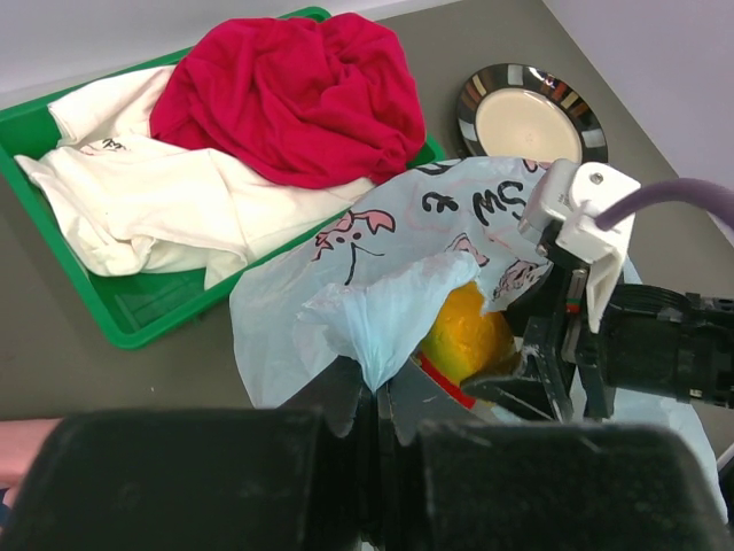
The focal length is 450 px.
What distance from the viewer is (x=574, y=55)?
0.702 meters

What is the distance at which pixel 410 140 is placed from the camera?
47.7cm

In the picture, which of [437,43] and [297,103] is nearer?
[297,103]

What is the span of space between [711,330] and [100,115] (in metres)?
0.494

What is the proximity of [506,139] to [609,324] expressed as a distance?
41.1 cm

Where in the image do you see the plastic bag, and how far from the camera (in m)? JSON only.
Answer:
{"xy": [390, 247], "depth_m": 0.289}

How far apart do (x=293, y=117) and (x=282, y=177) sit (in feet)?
0.224

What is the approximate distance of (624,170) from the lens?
0.643 m

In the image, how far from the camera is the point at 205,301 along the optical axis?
0.377 meters

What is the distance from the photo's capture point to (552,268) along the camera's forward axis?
0.281 m

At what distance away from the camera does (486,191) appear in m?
0.331

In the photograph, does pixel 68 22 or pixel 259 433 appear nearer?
pixel 259 433

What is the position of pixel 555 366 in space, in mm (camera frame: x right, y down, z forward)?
(94, 47, 230)

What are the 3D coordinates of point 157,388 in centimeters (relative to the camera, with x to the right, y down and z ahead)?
(-19.3, 10.1, 39.9)

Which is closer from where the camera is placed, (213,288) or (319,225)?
(213,288)

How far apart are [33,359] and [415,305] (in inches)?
16.15

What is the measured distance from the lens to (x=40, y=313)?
0.396m

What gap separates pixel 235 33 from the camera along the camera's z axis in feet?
1.467
